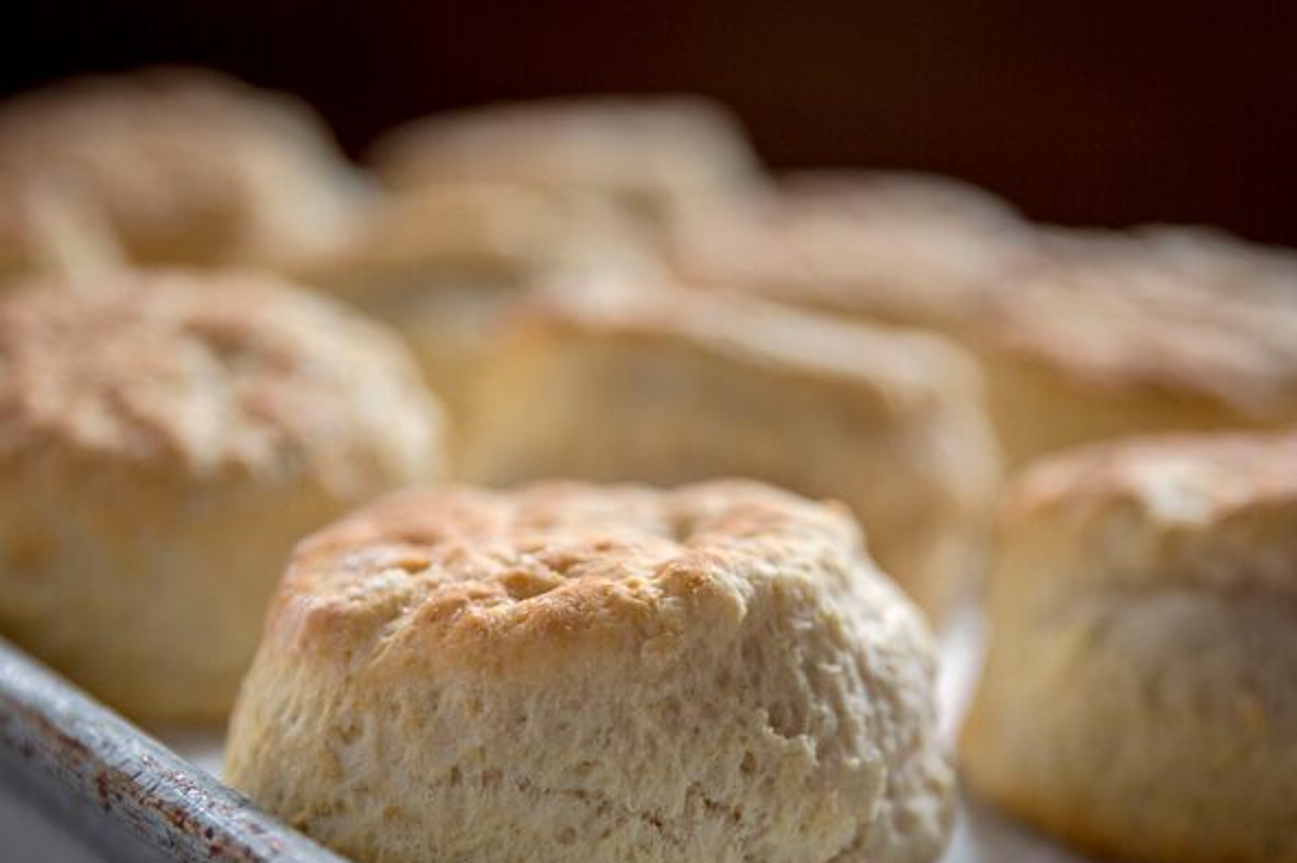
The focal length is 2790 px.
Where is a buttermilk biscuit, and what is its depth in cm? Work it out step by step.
Location: (607, 719)
Edges: (253, 666), (949, 778)
Span in pixels = √((949 − 253)² + (778 − 666)²) = 705 px
Real span ≈ 6.6 cm
Distance = focal length × real span ÷ span in pixels = 2790 × 6.6 ÷ 705 = 26.1 cm
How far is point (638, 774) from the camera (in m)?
0.26
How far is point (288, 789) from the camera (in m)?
0.26
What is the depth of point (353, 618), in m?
0.27
